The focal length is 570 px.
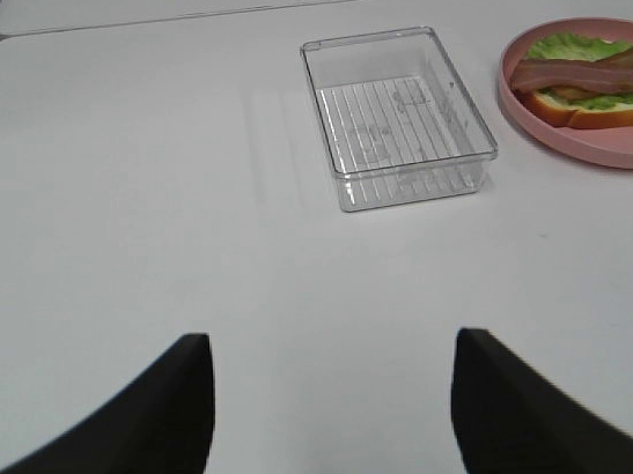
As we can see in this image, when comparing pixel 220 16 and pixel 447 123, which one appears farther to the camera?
pixel 220 16

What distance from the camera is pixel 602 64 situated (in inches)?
21.13

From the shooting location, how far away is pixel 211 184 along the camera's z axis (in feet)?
1.65

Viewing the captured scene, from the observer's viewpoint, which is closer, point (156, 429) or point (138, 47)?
point (156, 429)

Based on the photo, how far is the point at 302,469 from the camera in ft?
1.14

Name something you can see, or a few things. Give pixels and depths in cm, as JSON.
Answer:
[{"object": "sandwich", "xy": [593, 86], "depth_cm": 51.9}]

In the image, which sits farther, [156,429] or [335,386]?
[335,386]

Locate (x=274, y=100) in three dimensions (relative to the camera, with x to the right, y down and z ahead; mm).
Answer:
(-42, -139, 576)

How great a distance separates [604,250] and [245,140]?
322mm

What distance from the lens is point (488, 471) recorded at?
0.10 meters

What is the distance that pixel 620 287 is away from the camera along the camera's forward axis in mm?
418

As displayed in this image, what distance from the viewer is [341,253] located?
44.8 centimetres

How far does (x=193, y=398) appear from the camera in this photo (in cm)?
10.5

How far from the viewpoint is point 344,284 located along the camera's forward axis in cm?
43.0

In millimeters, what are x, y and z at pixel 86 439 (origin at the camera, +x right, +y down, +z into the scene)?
(-31, 27, 79)

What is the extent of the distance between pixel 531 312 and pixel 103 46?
530mm

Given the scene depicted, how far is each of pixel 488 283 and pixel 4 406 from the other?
0.34 m

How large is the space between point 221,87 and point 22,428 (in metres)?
0.36
